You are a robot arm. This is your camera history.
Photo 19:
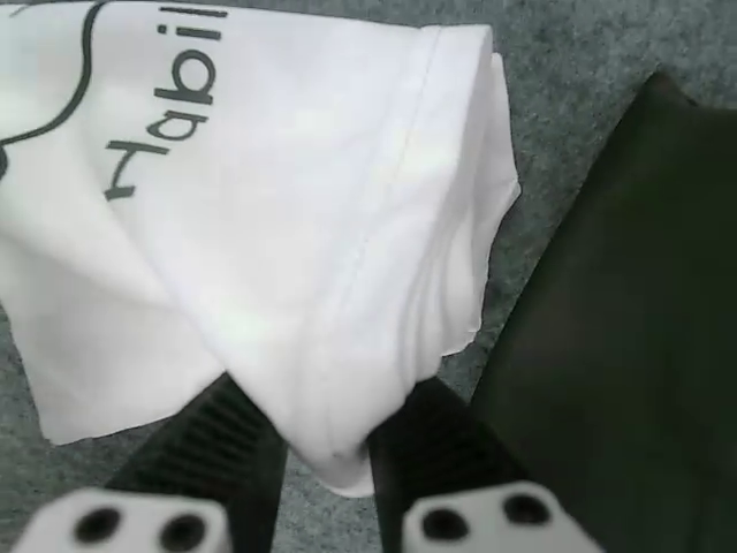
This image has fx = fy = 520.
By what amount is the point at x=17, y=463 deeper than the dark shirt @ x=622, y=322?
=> ~5.4 cm
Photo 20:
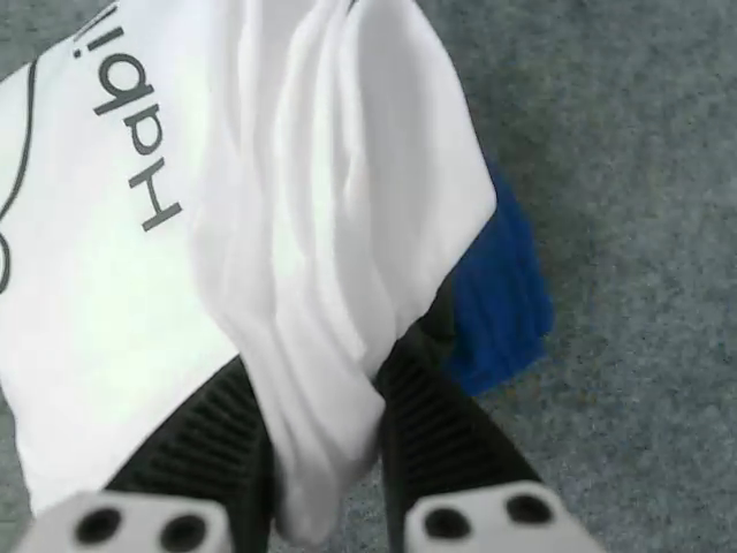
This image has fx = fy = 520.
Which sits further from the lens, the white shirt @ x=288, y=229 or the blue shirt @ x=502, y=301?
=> The blue shirt
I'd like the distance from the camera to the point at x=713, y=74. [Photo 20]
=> ~21.8 cm
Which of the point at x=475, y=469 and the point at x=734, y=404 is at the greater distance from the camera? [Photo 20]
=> The point at x=734, y=404
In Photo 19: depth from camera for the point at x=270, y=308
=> ~10.7 cm
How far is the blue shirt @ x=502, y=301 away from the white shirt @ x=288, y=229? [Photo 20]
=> ~11.4 cm
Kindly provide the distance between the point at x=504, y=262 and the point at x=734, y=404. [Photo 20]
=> ~14.0 cm
